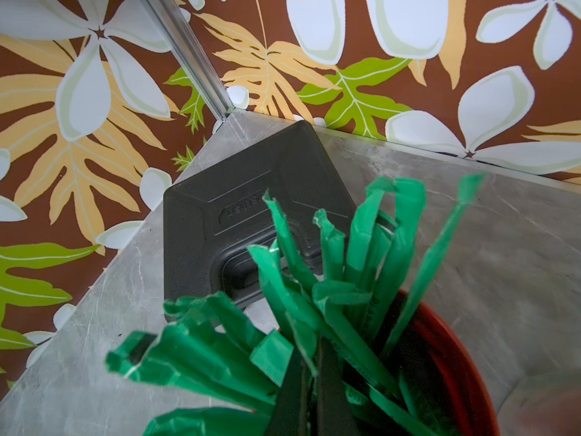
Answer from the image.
(1) Let me know the depth of the surface at (308, 60).
Solution: Approx. 34.5 cm.
(2) Does the camera see the surface at (18, 52) at a greater distance than the surface at (201, 107)?
Solution: No.
(3) In this photo, does the surface at (191, 247) lie less than 50 cm from the point the shot was taken from?
Solution: Yes.
(4) Report the depth value at the surface at (28, 148).
Solution: Approx. 34.6 cm.
(5) At what distance from the camera does the surface at (98, 18) appear?
Solution: Approx. 35.9 cm.
(6) Distance of the surface at (201, 107) relative to the surface at (191, 247)?
Solution: Approx. 35.0 cm.
